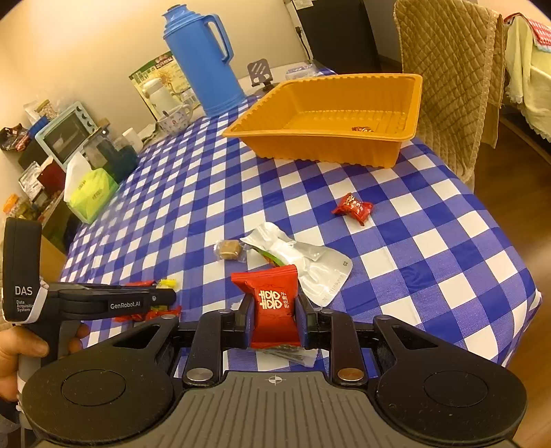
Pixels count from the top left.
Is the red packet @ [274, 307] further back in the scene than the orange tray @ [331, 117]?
No.
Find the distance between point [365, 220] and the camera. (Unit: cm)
25.8 cm.
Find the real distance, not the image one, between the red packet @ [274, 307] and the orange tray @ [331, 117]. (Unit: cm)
39.7 cm.
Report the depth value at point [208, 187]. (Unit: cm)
40.8 cm.
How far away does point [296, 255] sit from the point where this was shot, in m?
0.234 m.
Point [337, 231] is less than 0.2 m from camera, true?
No.
